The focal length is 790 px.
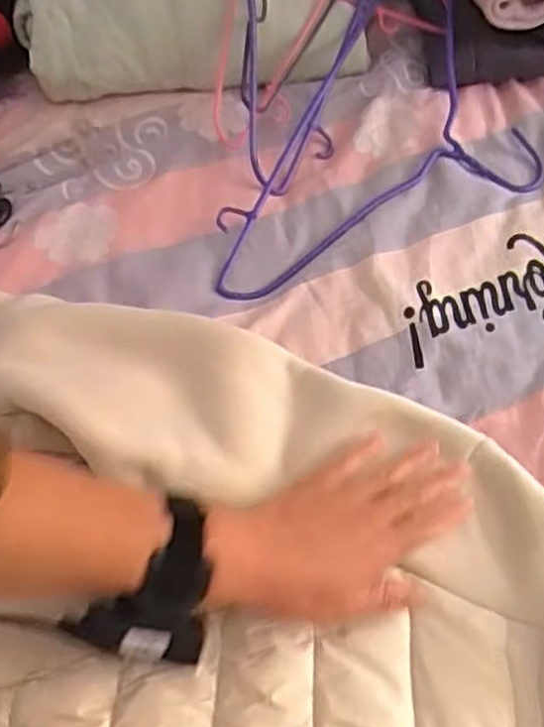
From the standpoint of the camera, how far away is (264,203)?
0.673 meters

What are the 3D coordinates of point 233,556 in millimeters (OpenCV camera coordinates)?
(-21, 108, 445)

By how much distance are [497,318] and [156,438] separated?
0.278 metres

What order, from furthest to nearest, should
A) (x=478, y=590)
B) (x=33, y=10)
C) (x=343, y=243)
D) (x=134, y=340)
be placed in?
(x=33, y=10) → (x=343, y=243) → (x=134, y=340) → (x=478, y=590)

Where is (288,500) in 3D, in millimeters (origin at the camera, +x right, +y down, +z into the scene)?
(11, 85, 492)

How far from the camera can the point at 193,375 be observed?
21.54 inches

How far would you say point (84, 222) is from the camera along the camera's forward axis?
0.674m

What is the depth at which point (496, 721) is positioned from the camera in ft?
1.520

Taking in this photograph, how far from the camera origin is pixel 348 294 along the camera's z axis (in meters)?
0.622

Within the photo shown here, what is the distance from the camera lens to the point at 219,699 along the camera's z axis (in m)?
0.477

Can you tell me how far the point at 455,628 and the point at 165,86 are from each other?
52.9cm

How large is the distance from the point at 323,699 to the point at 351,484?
0.431 ft

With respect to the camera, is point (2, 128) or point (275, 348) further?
point (2, 128)

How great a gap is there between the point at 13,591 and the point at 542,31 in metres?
0.626

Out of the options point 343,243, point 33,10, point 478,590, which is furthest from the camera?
point 33,10

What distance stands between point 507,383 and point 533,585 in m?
0.152

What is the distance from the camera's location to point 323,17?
714 mm

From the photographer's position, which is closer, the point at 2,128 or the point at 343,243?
the point at 343,243

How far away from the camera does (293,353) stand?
1.954ft

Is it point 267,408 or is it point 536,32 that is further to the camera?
point 536,32

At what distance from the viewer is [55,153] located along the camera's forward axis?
72.4 cm

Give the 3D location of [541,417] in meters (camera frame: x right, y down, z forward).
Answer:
(0.197, 0.039, 0.565)

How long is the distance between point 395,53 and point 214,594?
0.535 m
